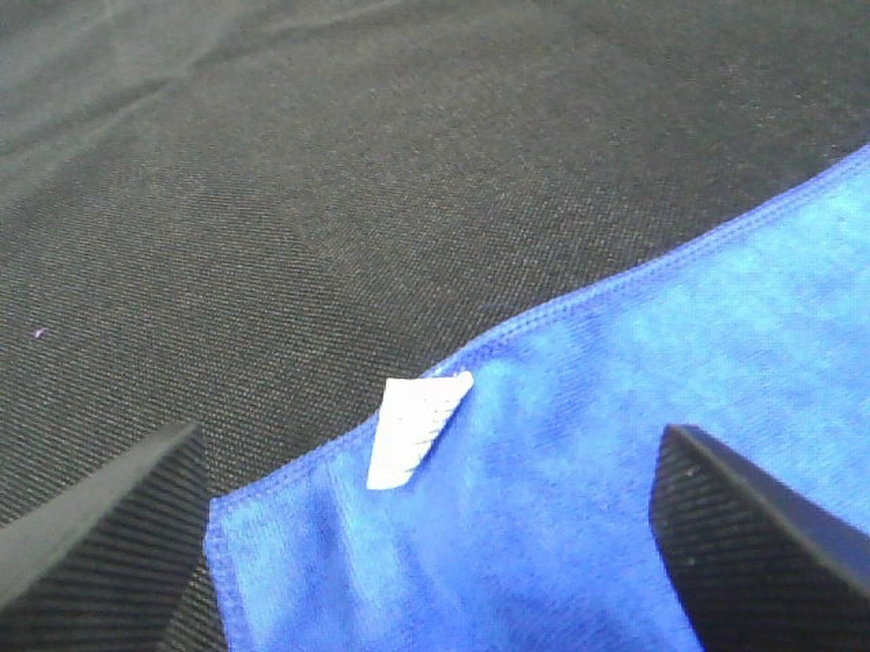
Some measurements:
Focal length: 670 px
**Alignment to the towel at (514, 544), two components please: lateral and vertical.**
Right 2.0 cm, down 3.8 cm.

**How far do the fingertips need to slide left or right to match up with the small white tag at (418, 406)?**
Left 0.3 cm.

